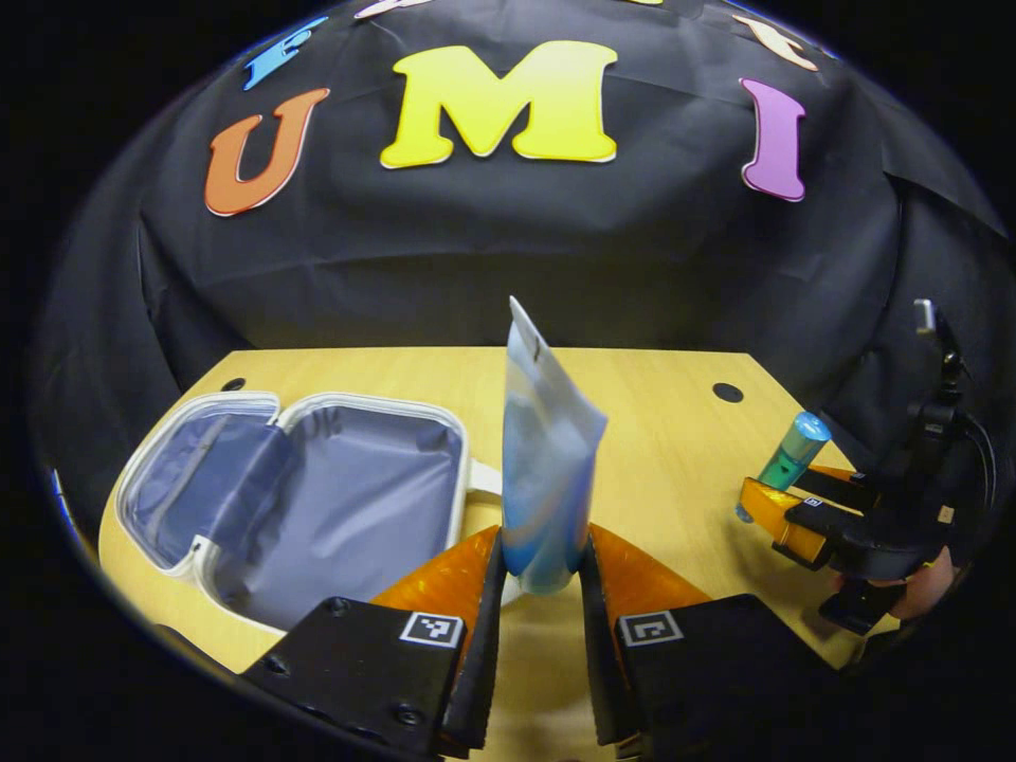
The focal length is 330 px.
Input: Not the length, the width: how wide is the pale blue tube @ x=546, y=445 (centimetres)?
Output: 2.8 centimetres
Input: Compute the norm of the vector from the wooden table @ x=657, y=423 to the pale blue tube @ x=546, y=445.
[A] 36.4 centimetres
[B] 75.4 centimetres
[C] 156.2 centimetres
[D] 323.7 centimetres
Output: A
Input: From where this photo was taken, how far away is the wooden table @ x=657, y=423?
[A] 145.5 centimetres
[B] 63.9 centimetres
[C] 96.4 centimetres
[D] 42.3 centimetres
Output: D
Input: I'd like the distance from the camera to the pale blue tube @ x=546, y=445.
[A] 9.1 centimetres
[B] 6.5 centimetres
[C] 3.3 centimetres
[D] 4.6 centimetres
Output: A
